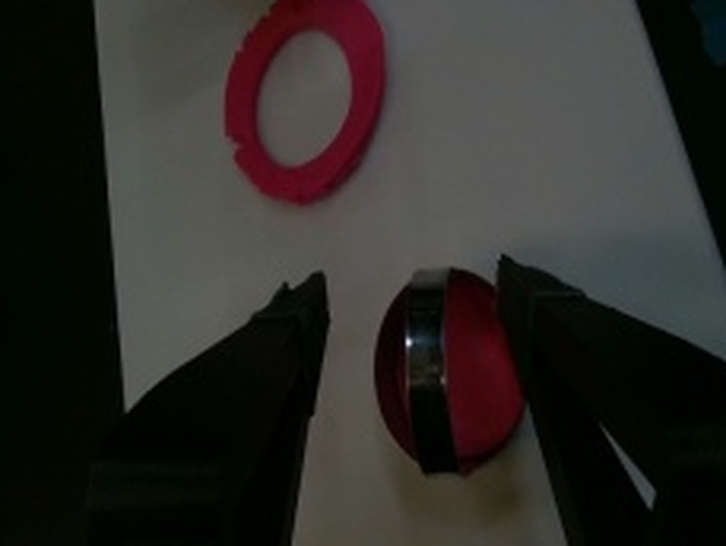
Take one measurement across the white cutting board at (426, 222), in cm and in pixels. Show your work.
Physical size ≈ 27.8 cm
Edge pixels: (116, 249), (698, 200)
Size in the image = √((698 − 116)² + (249 − 200)²) = 584 px
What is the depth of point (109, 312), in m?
0.264
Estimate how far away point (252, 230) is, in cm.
24.6
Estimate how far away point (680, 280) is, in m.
0.188
